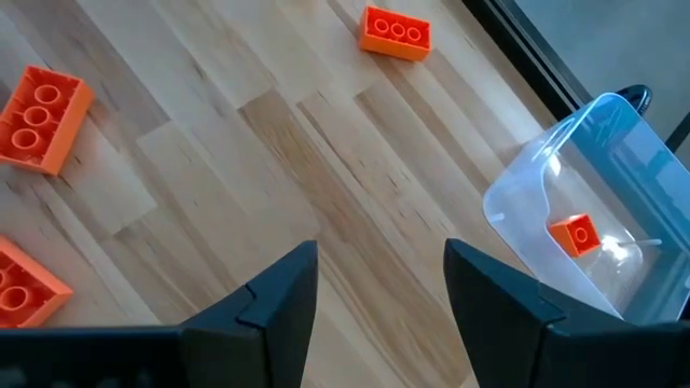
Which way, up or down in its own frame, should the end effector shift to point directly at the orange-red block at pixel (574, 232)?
Move the gripper down.

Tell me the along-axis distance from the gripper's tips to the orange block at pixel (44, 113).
Close to 13.0 cm.

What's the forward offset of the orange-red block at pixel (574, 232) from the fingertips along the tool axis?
18.9 cm along the approach axis.

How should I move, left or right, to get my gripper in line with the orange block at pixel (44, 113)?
Left, that's it.

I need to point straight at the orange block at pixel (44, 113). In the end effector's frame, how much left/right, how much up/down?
Move the gripper 20.8 cm left and 2.7 cm up.

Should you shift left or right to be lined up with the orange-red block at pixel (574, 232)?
Right, judging by the image.

